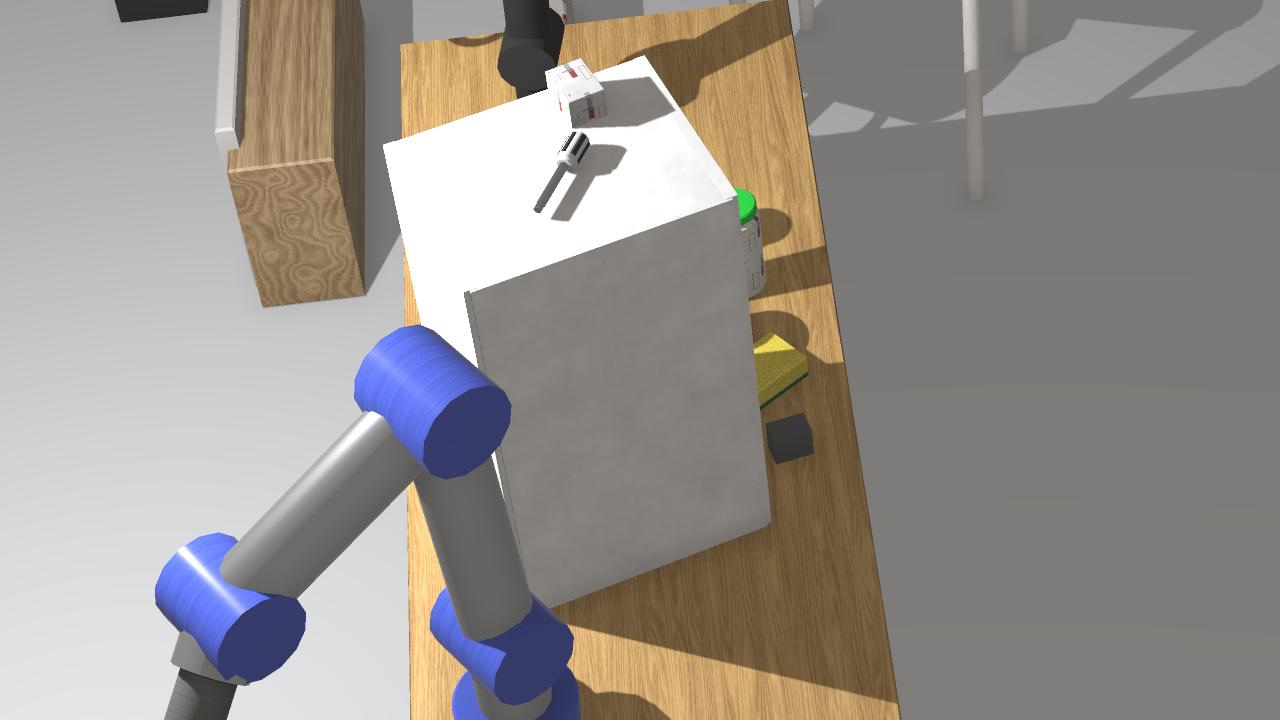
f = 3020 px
What's farther from the viewpoint: the spot at pixel (x=1216, y=537) or the block at (x=789, y=438)? the spot at pixel (x=1216, y=537)
Tell me if the screwdriver at (x=564, y=164) is beyond 8 metres from the camera. nope
What's the length of the vector from the screwdriver at (x=564, y=164) to the spot at pixel (x=1260, y=507)? about 1.65 metres
Give me the direct distance from the block at (x=789, y=438) to the box at (x=576, y=93). about 0.56 metres
the camera and the spot at pixel (x=1260, y=507) more than 3 metres apart? yep
How far is the box at (x=576, y=93) from me, looking through this camera? about 3.26 metres
Is the spot at pixel (x=525, y=693) more remote from the camera than the spot at pixel (x=759, y=293)? nope
5 metres: is the spot at pixel (x=370, y=493) farther than that from the camera? nope
